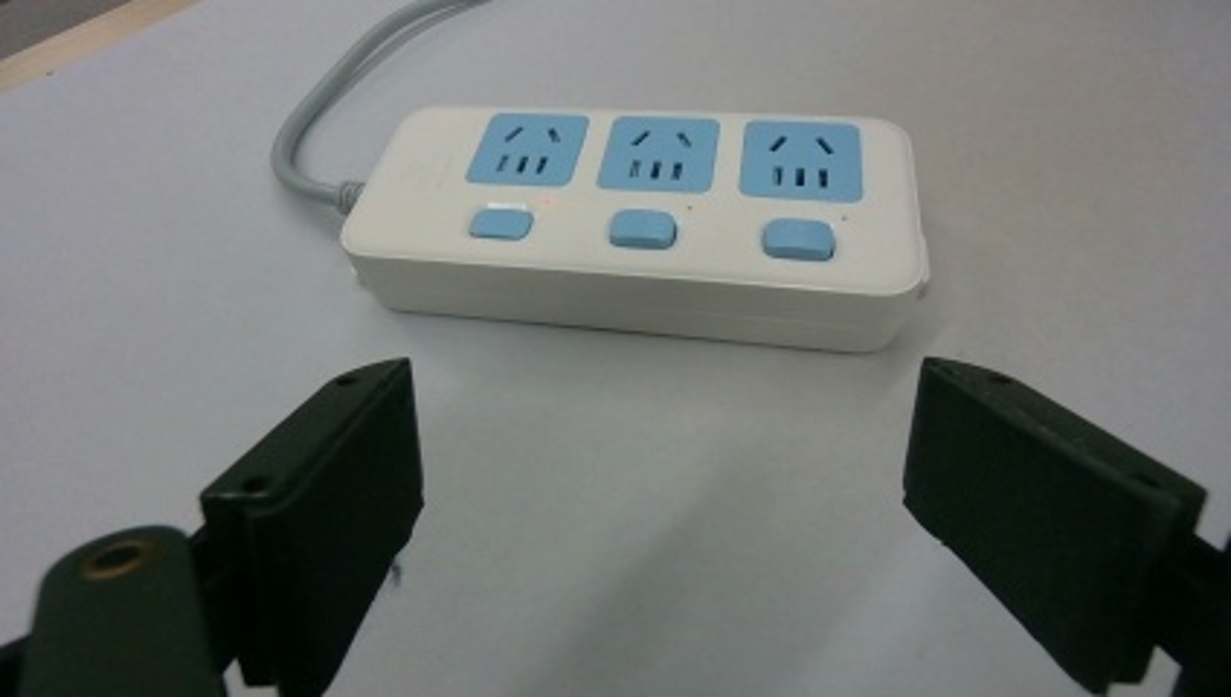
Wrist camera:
What is the true length of the power strip, not its size in pixels? Answer: 6.5 inches
